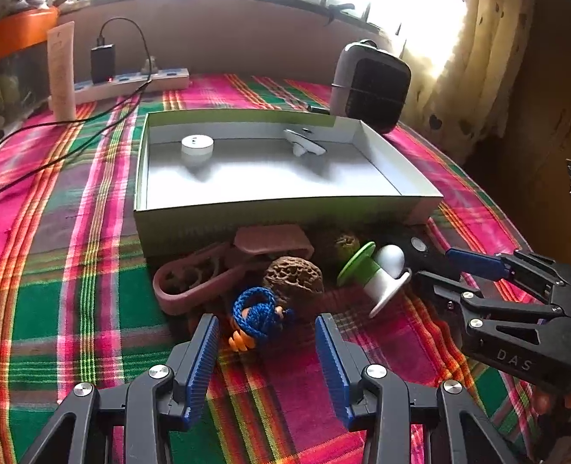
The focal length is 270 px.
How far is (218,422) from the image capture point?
0.089m

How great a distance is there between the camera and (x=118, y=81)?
31.4 centimetres

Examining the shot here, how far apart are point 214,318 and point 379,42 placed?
83.4 cm

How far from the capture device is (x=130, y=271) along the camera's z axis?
130mm

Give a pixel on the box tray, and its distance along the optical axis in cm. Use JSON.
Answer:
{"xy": [267, 214], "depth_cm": 14.6}

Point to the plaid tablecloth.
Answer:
(30, 305)

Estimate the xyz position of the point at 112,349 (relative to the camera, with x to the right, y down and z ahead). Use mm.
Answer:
(-82, 55, 98)

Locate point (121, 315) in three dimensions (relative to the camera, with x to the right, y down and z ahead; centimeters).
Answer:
(-8.3, 4.1, 11.1)

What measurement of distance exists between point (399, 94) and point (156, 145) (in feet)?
1.094

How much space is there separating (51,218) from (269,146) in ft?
0.682

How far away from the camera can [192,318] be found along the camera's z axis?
4.78 inches

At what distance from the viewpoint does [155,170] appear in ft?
0.640

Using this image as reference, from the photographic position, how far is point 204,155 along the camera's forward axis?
0.205 m

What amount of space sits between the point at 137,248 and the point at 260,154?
147 mm

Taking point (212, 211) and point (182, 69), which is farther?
point (182, 69)

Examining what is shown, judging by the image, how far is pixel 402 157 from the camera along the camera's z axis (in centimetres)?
24.5

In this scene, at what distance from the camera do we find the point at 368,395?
2.66 inches

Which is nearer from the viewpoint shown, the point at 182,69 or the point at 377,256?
the point at 377,256

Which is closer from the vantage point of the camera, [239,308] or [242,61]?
[239,308]
